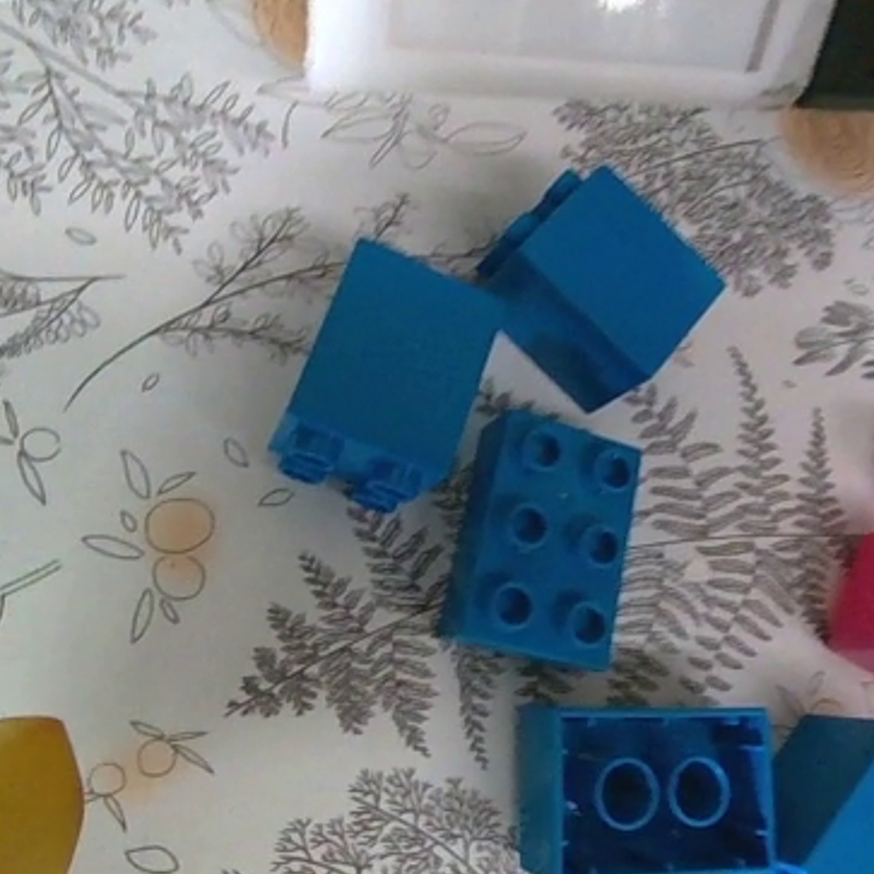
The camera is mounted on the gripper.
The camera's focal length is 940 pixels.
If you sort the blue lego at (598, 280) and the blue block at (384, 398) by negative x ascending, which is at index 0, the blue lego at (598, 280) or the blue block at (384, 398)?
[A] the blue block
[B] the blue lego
B
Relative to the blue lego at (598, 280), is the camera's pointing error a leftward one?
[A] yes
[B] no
A
